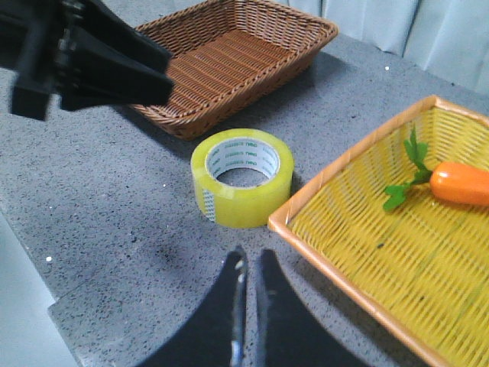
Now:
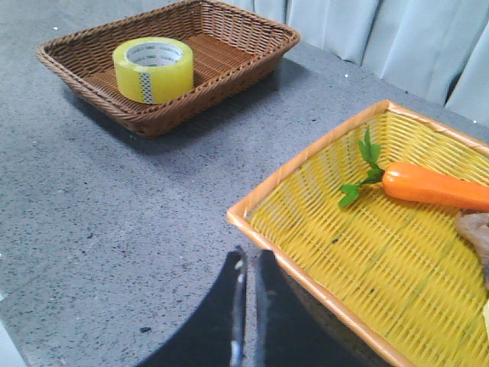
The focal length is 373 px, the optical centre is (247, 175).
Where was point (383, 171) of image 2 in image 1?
[430, 172]
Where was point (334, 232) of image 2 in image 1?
[379, 237]
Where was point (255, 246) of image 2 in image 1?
[296, 251]
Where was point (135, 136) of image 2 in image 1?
[173, 139]
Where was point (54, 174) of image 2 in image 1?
[97, 178]
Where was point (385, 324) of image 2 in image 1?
[437, 334]
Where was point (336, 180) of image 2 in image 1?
[380, 182]
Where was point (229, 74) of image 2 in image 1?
[266, 72]
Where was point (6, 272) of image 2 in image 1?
[57, 276]
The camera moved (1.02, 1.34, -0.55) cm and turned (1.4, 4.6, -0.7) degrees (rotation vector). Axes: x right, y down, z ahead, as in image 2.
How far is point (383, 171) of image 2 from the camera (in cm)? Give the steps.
In image 1: (430, 172)
Lens distortion: small
With the camera's turn undone = (430, 172) rotated by (-1.4, -4.6, 0.7) degrees = (394, 183)
Disparity in y = 183 - 171 = 12 px
Pixels from centre = 183 - 175 = 8 px
Depth = (focal length * move down - pixels from centre * move ahead) / disparity = (373 * 1.34 - 8 * (-0.55)) / 12 = (499.82 - (-4.4)) / 12 = 504.22 / 12 = 42.0 cm
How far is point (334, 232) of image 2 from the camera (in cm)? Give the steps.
In image 1: (379, 237)
Lens distortion: small
With the camera's turn undone = (379, 237) rotated by (-1.4, -4.6, 0.7) degrees = (346, 246)
Disparity in y = 246 - 232 = 14 px
Pixels from centre = 246 - 175 = 71 px
Depth = (focal length * move down - pixels from centre * move ahead) / disparity = (373 * 1.34 - 71 * (-0.55)) / 14 = (499.82 - (-39.05)) / 14 = 538.87 / 14 = 38.5 cm
